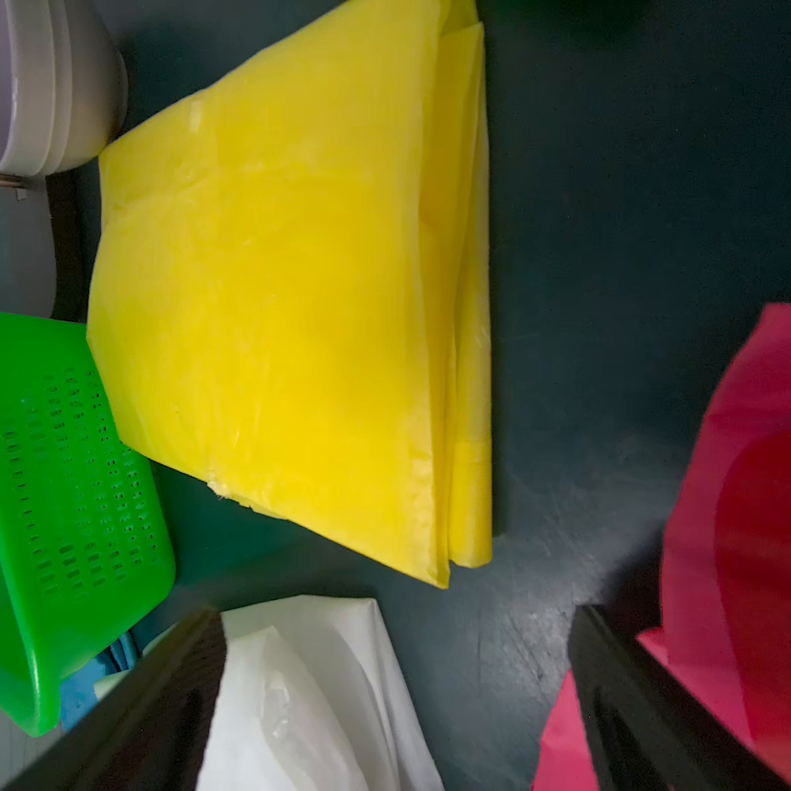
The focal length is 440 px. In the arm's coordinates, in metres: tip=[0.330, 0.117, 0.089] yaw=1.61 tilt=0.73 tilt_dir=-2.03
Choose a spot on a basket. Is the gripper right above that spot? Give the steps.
Basket: pixel (34, 492)
Going straight down, the gripper lands at: (520, 515)
Error right in the image ≈ -0.260 m
Error up in the image ≈ -0.030 m (measured parallel to the ground, though from here the point appears above the landing spot)
Image right, in the arm's axes = (cos(yaw), sin(yaw)) = (cos(1.61), sin(1.61)) = (-0.039, 0.999)
Image up, in the arm's axes = (-sin(yaw), cos(yaw)) = (-0.999, -0.039)
Move = error right × image right + error up × image up = -0.260 × (-0.039, 0.999) + (-0.030) × (-0.999, -0.039) = (0.040, -0.259) m
Target = tip + move = (0.330, 0.117) + (0.040, -0.259) = (0.370, -0.142) m
Length of the move = √(0.040² + (-0.259)²) = 0.262 m
Lined up (within 0.02 m)? 0.262 ≥ 0.02, so no
